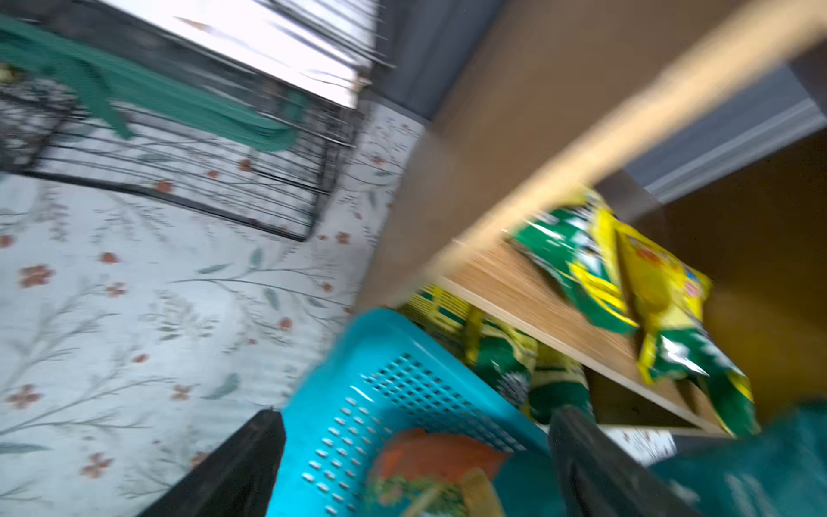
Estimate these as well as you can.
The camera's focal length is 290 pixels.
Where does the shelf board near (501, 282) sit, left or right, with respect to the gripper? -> Right
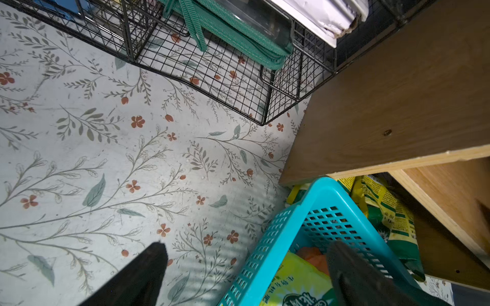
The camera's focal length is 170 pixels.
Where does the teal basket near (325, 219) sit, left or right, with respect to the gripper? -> Right
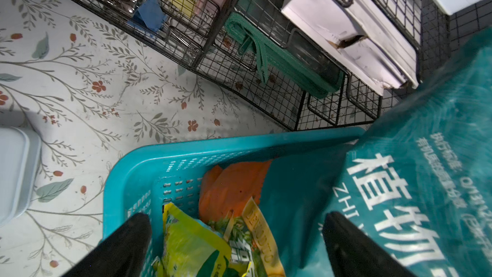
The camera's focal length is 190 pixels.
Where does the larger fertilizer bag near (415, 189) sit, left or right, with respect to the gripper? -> Right
